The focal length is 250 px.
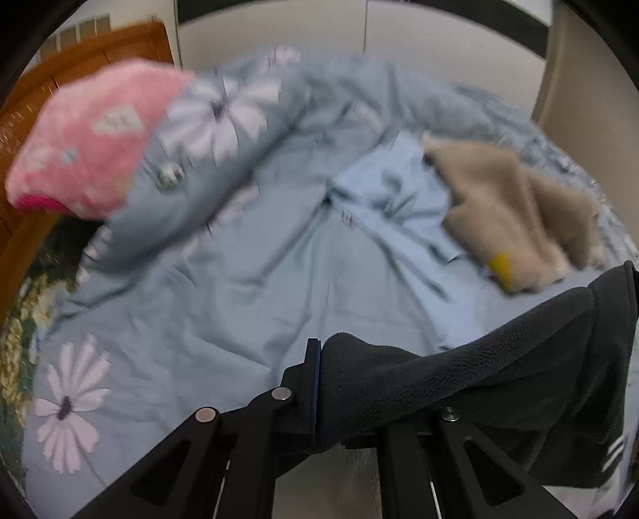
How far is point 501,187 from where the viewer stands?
0.257 meters

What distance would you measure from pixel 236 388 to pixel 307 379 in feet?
0.378

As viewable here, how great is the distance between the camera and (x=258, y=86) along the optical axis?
243mm

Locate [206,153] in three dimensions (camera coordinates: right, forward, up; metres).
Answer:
(-0.124, 0.215, 0.136)

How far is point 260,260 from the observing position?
21.5cm

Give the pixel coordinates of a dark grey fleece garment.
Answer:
(499, 379)

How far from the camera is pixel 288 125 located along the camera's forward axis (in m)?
0.288

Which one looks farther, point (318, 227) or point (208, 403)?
point (318, 227)

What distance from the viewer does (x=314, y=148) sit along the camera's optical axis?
31.9 cm

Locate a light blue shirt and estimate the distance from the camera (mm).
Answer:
(391,208), 265 mm

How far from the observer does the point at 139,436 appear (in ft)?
0.514

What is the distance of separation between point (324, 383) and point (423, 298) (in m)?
0.171

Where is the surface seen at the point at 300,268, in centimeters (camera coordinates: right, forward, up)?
(-2.1, 23.6, 1.3)

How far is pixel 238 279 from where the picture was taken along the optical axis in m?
0.202

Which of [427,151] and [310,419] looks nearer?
[310,419]

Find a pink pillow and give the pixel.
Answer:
(92,140)

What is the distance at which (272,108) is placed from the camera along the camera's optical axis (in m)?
0.249

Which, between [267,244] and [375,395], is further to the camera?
[267,244]

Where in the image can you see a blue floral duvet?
(192, 311)

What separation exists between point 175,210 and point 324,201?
0.552 ft

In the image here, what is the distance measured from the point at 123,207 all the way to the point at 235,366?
19.5cm
